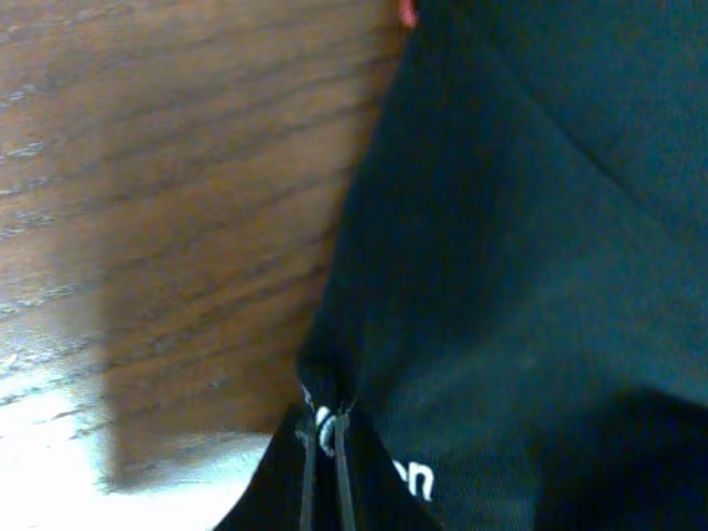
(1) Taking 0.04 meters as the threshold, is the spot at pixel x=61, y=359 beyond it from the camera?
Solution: yes
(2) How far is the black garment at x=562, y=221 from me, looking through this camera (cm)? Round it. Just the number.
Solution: 12
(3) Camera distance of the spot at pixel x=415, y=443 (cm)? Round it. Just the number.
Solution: 11
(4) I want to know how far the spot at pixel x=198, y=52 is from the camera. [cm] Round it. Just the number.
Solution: 9
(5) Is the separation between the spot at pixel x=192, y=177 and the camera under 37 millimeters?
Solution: no
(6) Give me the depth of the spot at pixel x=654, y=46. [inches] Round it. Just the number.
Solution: 5
